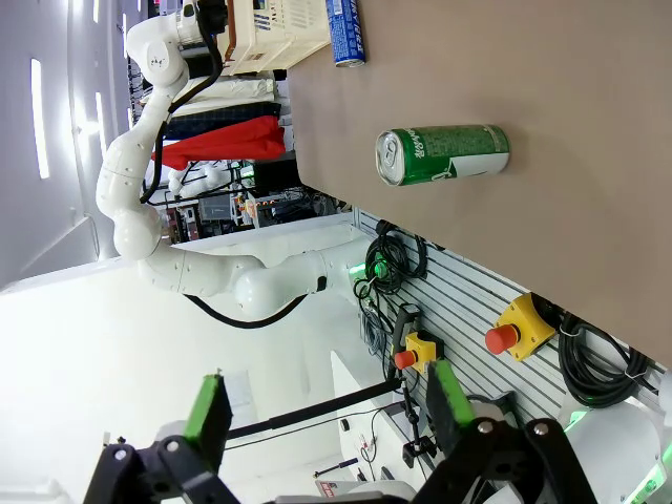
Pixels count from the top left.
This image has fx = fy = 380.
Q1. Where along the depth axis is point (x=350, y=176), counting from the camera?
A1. Point (x=350, y=176) appears at a camera distance of 0.75 meters.

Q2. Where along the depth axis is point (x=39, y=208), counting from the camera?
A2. Point (x=39, y=208) appears at a camera distance of 2.49 meters.

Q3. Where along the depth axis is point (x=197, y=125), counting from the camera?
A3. Point (x=197, y=125) appears at a camera distance of 1.86 meters.

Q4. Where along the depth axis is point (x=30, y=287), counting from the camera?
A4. Point (x=30, y=287) appears at a camera distance of 1.59 meters.

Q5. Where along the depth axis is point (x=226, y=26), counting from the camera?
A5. Point (x=226, y=26) appears at a camera distance of 0.73 meters.

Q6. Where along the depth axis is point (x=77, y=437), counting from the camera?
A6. Point (x=77, y=437) appears at a camera distance of 1.79 meters.

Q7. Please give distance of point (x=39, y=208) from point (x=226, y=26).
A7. The 3D distance between point (x=39, y=208) and point (x=226, y=26) comes to 2.88 meters.

